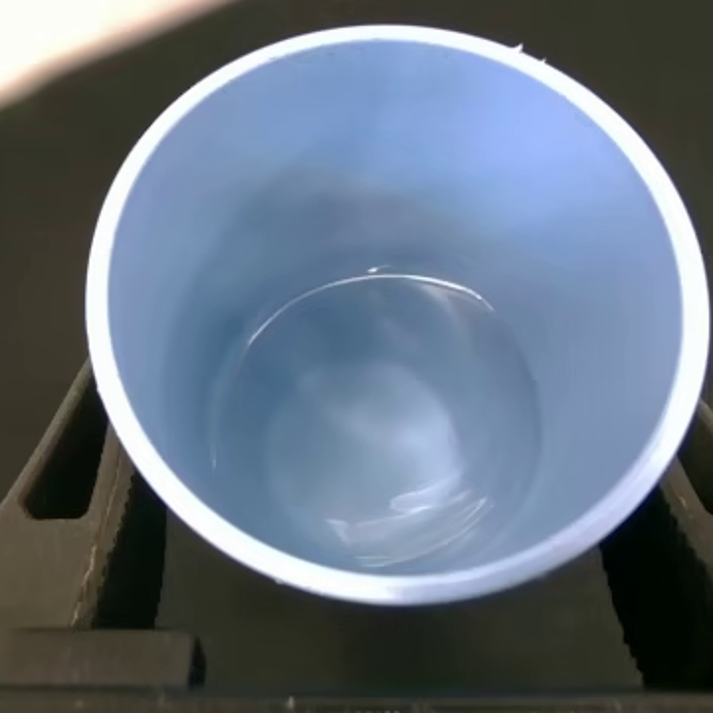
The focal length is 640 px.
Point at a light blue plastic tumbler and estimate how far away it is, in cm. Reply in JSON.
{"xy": [397, 290], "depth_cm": 13.1}
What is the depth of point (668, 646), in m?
0.080
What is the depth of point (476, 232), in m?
0.113
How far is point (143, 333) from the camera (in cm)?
9.0
